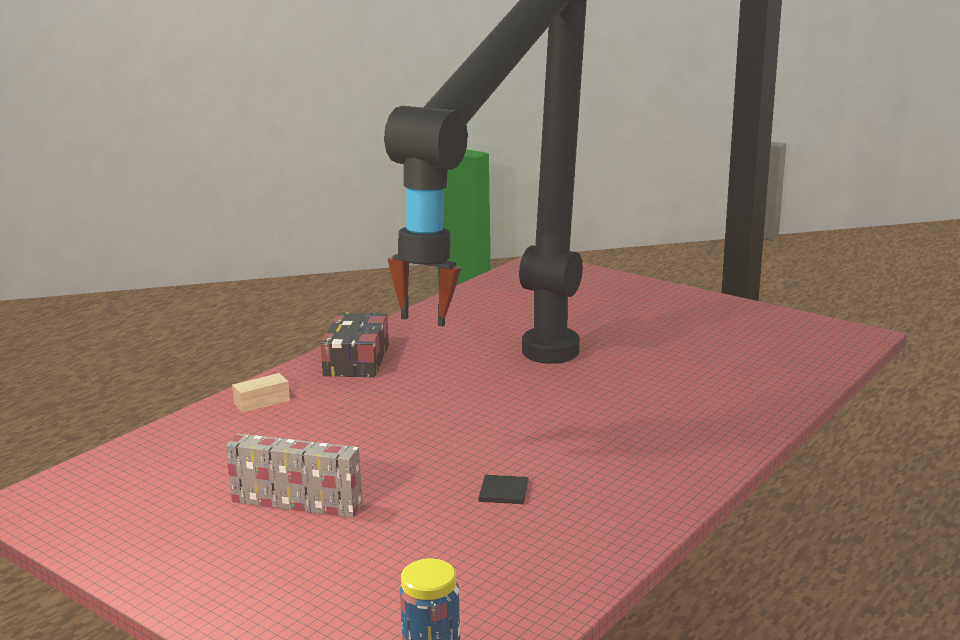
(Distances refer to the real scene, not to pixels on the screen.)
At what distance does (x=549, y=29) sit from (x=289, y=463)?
0.88 m

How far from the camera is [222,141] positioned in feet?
13.65

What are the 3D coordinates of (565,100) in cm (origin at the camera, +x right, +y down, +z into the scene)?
(14.8, -38.0, 194.5)

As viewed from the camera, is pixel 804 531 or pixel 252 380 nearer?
pixel 252 380

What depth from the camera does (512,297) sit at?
2395 millimetres

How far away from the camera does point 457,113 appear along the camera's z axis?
62.24 inches

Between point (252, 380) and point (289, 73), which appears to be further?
point (289, 73)

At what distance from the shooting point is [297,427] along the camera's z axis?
6.072 ft

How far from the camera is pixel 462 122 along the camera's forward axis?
159.7 cm

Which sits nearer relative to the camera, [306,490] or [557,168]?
[306,490]

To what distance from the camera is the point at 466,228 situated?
13.434 ft

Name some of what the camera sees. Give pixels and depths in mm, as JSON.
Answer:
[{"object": "block", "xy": [261, 392], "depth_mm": 1912}, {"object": "box", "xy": [355, 345], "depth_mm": 2008}]

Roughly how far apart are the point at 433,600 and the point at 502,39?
2.966 feet

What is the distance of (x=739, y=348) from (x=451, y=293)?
0.72 metres

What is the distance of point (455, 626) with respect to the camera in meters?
1.22

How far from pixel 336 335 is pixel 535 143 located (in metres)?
2.52

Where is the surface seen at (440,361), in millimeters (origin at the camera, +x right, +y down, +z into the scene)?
(-73, 77, 2089)

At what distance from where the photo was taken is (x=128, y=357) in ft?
12.09
